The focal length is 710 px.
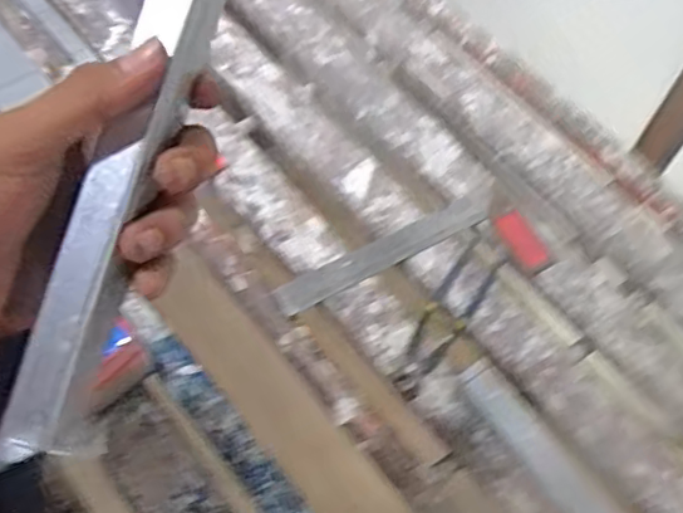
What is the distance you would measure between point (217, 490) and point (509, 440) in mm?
293

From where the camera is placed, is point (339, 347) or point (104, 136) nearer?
point (104, 136)

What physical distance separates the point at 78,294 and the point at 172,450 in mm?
490

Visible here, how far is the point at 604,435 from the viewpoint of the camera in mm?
722

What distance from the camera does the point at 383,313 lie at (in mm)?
781

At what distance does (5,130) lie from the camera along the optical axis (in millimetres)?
249

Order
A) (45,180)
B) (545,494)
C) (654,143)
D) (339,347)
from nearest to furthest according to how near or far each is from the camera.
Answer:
(45,180), (545,494), (339,347), (654,143)

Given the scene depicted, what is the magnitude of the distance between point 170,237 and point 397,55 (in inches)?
29.85

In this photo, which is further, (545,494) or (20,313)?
(545,494)

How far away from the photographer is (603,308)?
79.5 centimetres

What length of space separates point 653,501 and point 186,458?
464 millimetres

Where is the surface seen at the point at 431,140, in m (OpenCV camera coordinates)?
(0.114, -0.148, 0.898)

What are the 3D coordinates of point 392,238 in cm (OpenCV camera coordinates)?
(6.0, -2.1, 82.9)

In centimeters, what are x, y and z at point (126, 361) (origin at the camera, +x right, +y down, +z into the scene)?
(-20.5, 10.0, 68.9)

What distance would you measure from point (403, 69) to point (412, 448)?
499 mm

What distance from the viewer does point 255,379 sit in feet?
6.379

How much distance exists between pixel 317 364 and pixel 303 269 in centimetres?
10.9

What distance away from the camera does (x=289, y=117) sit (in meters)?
0.905

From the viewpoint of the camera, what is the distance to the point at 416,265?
81.2 cm

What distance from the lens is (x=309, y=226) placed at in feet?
2.713

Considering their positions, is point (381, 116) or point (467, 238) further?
point (381, 116)

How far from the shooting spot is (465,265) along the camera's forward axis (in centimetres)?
81.3

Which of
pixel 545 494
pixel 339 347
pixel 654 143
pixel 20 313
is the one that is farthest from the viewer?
pixel 654 143
